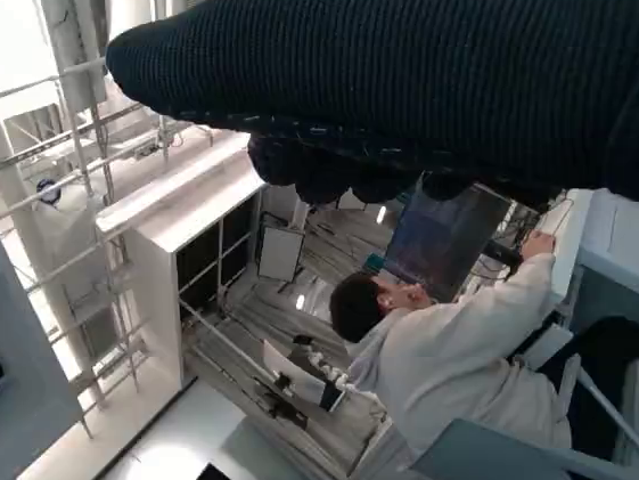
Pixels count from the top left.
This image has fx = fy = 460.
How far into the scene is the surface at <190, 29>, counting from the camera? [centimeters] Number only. 7.7
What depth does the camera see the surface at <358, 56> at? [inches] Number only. 2.5
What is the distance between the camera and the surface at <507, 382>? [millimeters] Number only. 1024
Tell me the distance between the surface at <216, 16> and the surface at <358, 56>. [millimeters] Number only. 26
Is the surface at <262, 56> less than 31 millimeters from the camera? no
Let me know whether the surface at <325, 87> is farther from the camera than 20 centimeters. no
